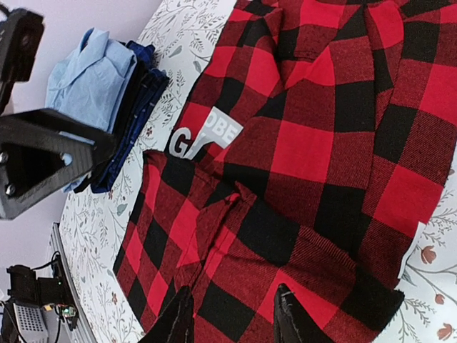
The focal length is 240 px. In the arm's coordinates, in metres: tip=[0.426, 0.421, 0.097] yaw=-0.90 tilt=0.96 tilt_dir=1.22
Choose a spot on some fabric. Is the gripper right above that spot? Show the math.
Fabric: at (345, 143)
Where the gripper would land: (279, 281)
Error right in the image ≈ 0.043 m
Error up in the image ≈ 0.085 m
Image right, in the arm's axes = (cos(yaw), sin(yaw)) = (cos(-0.90), sin(-0.90)) = (0.622, -0.783)
Image up, in the arm's axes = (-sin(yaw), cos(yaw)) = (0.783, 0.622)
Move = error right × image right + error up × image up = 0.043 × (0.622, -0.783) + 0.085 × (0.783, 0.622) = (0.093, 0.019) m
Goal = tip + move = (0.426, 0.421) + (0.093, 0.019) = (0.519, 0.440) m
Distance to move = √(0.093² + 0.019²) = 0.095 m
Lined up (within 0.02 m)? 0.095 ≥ 0.02, so no
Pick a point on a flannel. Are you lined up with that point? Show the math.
Flannel: at (201, 234)
Where the gripper would land: (279, 281)
Error right in the image ≈ -0.061 m
Error up in the image ≈ 0.032 m
Image right, in the arm's axes = (cos(yaw), sin(yaw)) = (cos(-0.90), sin(-0.90)) = (0.622, -0.783)
Image up, in the arm's axes = (-sin(yaw), cos(yaw)) = (0.783, 0.622)
Move = error right × image right + error up × image up = -0.061 × (0.622, -0.783) + 0.032 × (0.783, 0.622) = (-0.013, 0.068) m
Goal = tip + move = (0.426, 0.421) + (-0.013, 0.068) = (0.413, 0.489) m
Distance to move = √((-0.013)² + 0.068²) = 0.069 m
Lined up (within 0.02 m)? 0.069 ≥ 0.02, so no
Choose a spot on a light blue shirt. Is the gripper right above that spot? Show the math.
Light blue shirt: at (88, 83)
Where the gripper would land: (279, 281)
Error right in the image ≈ -0.235 m
Error up in the image ≈ 0.234 m
Image right, in the arm's axes = (cos(yaw), sin(yaw)) = (cos(-0.90), sin(-0.90)) = (0.622, -0.783)
Image up, in the arm's axes = (-sin(yaw), cos(yaw)) = (0.783, 0.622)
Move = error right × image right + error up × image up = -0.235 × (0.622, -0.783) + 0.234 × (0.783, 0.622) = (0.037, 0.330) m
Goal = tip + move = (0.426, 0.421) + (0.037, 0.330) = (0.463, 0.751) m
Distance to move = √(0.037² + 0.330²) = 0.332 m
Lined up (within 0.02 m)? 0.332 ≥ 0.02, so no
